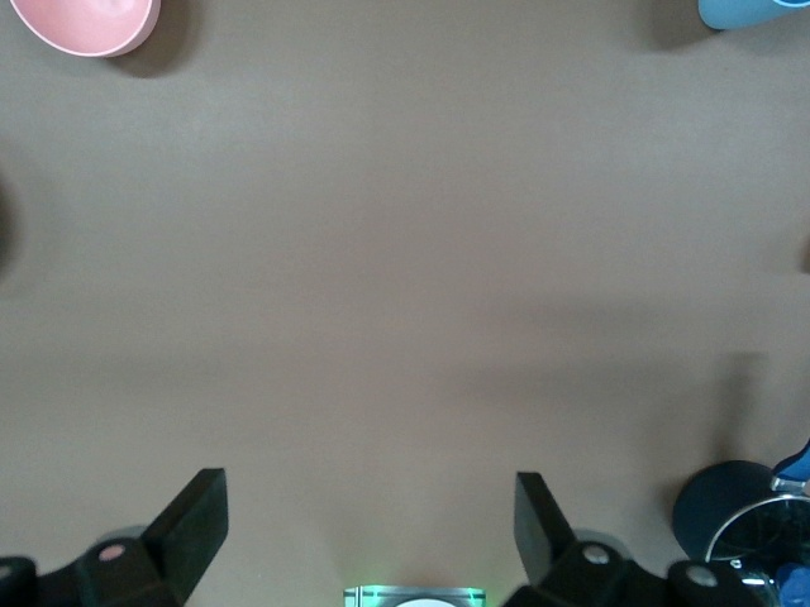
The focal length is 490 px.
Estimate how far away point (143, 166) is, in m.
0.537
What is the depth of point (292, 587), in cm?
67.5
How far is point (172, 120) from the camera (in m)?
0.525
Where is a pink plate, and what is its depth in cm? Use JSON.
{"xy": [85, 28], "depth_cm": 48.4}
